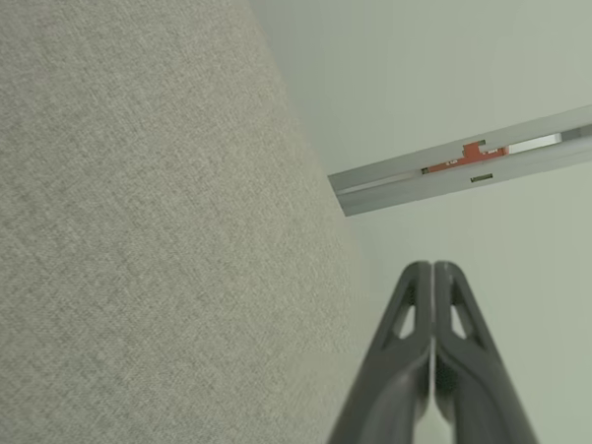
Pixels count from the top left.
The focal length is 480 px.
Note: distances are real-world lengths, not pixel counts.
Operator: Kindly provide the distance between point (299, 38) and point (8, 70).
Robot: I get 564 mm.
Operator: Please tell me the depth of point (510, 350) as seen from the camera.
Robot: I'd say 867 mm.
Operator: From the camera's point of view, how much farther is point (420, 61) than point (8, 70)?
Robot: About 474 mm further away.
Operator: Which one is farther, camera-wise: point (411, 33) or point (568, 285)?
Robot: Probably point (568, 285).
